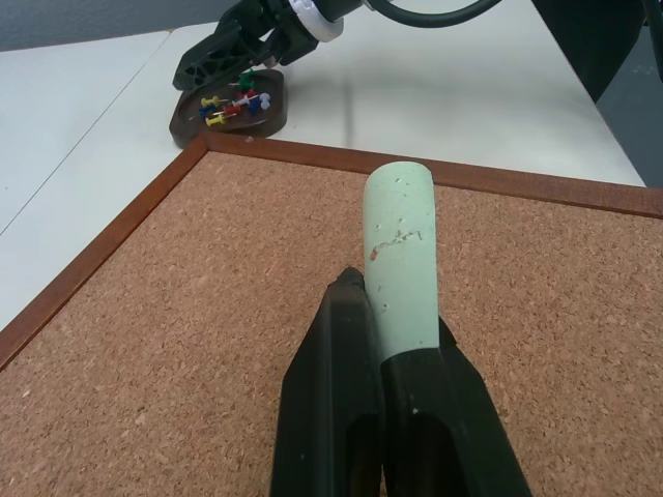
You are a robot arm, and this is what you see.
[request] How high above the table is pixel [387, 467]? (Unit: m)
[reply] Pixel [387, 467] is 0.084 m above the table.
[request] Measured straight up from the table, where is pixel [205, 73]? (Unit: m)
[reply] Pixel [205, 73] is 0.041 m above the table.
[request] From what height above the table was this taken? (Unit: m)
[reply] The camera is 0.152 m above the table.
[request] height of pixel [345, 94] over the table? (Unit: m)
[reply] Measured up from the table, pixel [345, 94] is at 0.000 m.
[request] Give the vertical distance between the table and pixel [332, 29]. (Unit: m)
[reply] Measured up from the table, pixel [332, 29] is at 0.057 m.
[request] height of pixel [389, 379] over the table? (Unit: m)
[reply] Relative to the table, the height of pixel [389, 379] is 0.092 m.
